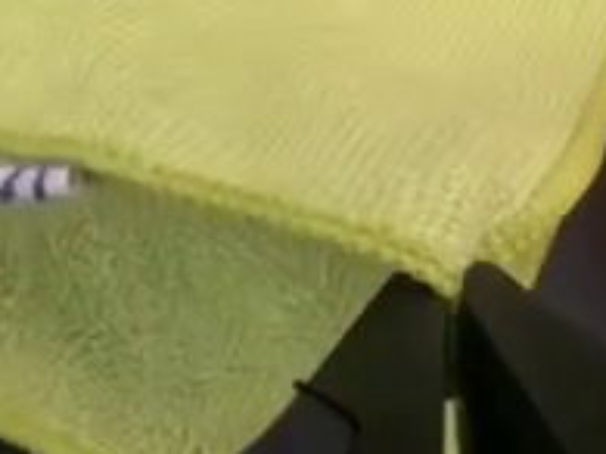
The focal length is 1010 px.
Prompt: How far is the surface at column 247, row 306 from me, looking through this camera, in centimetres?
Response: Estimated at 16.7 centimetres.

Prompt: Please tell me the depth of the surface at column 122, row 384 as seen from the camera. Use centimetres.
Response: That's 16.9 centimetres.

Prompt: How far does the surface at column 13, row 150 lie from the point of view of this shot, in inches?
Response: It's about 6.1 inches away.

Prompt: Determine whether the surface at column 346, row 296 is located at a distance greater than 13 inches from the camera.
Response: no

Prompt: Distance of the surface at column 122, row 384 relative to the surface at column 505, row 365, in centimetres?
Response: roughly 10.0 centimetres

